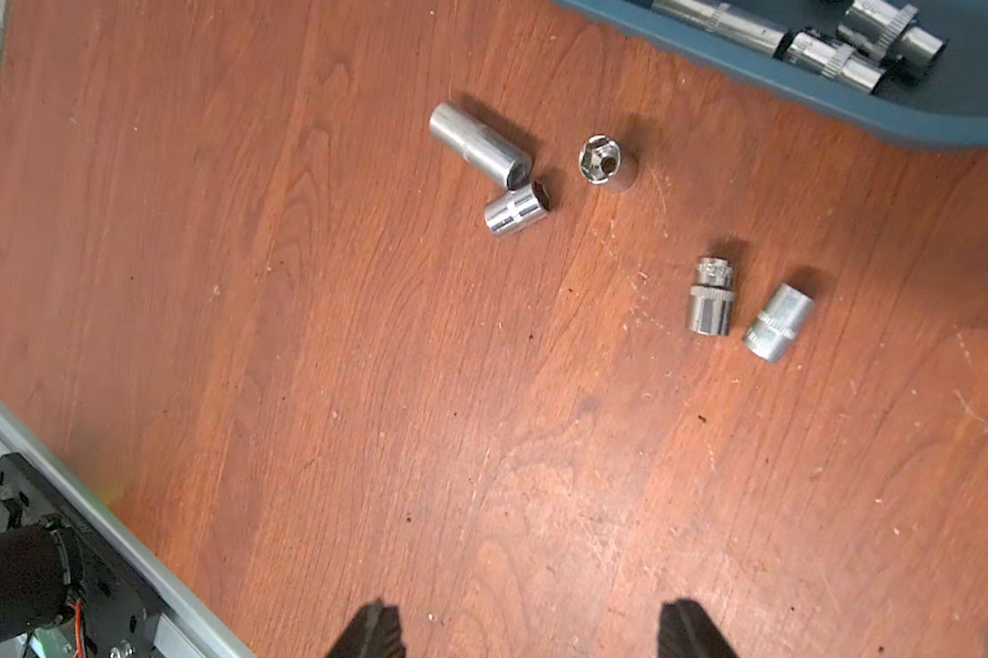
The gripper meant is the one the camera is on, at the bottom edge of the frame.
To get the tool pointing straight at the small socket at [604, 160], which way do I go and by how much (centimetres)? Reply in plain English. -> You'd go 2.3 cm right and 3.2 cm up.
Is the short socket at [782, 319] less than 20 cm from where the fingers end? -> yes
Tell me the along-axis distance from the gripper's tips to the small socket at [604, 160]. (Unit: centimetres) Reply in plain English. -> Looks like 16.3 cm.
